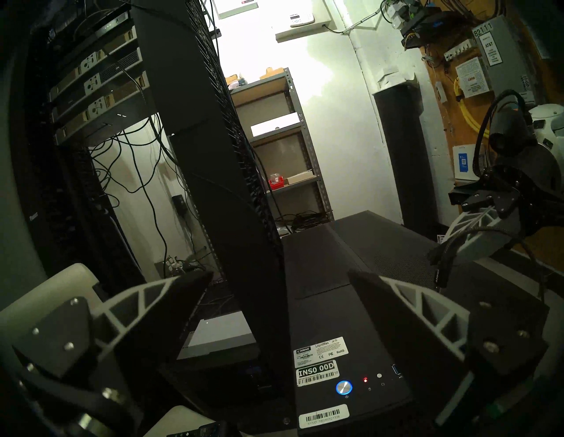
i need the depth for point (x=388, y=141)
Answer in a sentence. The distance from the camera to point (x=388, y=141) is 157.3 centimetres.
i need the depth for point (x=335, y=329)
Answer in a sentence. The distance from the camera to point (x=335, y=329) is 29.5 centimetres.
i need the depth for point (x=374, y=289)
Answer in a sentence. The distance from the camera to point (x=374, y=289) is 9.0 centimetres.
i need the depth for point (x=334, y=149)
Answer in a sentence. The distance from the camera to point (x=334, y=149) is 174.2 centimetres.
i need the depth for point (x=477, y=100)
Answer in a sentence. The distance from the camera to point (x=477, y=100) is 86.2 centimetres.
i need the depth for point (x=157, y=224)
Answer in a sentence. The distance from the camera to point (x=157, y=224) is 139.1 centimetres.
